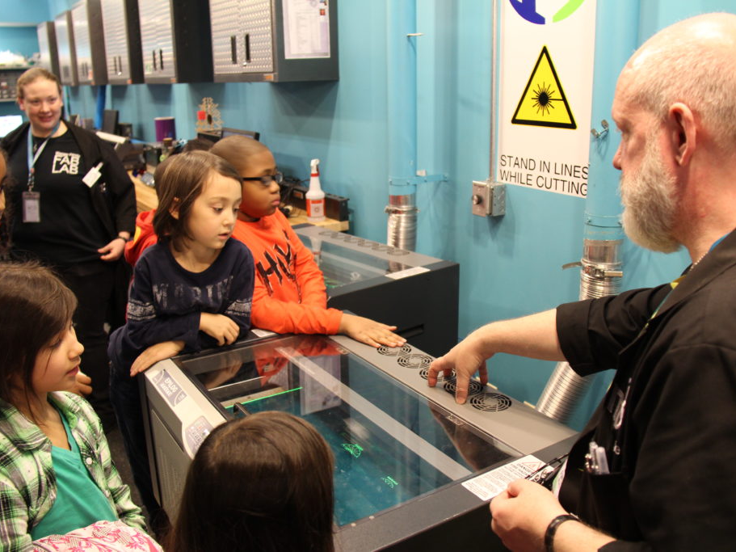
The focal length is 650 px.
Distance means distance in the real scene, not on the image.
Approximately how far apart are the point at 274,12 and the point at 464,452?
2276 millimetres

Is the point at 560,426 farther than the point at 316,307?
No

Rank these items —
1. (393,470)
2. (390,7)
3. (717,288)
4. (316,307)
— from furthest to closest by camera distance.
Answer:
(390,7) > (316,307) > (393,470) > (717,288)

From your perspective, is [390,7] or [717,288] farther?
[390,7]

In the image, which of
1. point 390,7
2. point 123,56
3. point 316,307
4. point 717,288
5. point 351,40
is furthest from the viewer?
point 123,56

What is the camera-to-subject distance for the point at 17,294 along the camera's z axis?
3.40ft

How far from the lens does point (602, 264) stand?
182 centimetres

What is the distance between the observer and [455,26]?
2.41 meters

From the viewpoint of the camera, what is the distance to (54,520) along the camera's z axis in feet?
3.36

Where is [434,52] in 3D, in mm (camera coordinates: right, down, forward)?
(254, -858, 2489)

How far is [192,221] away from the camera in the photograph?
5.13ft

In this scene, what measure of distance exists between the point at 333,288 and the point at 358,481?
909 mm

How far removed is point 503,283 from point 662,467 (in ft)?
6.01

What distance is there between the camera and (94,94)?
6.72 m

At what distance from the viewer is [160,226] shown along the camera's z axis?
158cm

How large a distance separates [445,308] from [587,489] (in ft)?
4.46

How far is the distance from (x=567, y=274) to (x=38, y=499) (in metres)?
1.71

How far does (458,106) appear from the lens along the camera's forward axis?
2.49 m

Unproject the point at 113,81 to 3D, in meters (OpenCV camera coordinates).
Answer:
(-1.96, -1.50, 5.05)

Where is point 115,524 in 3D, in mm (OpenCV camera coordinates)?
(-405, 400, 1056)

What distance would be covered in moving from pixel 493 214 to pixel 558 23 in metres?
0.68

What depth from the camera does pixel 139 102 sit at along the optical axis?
589cm

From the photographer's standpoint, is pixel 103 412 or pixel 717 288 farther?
pixel 103 412
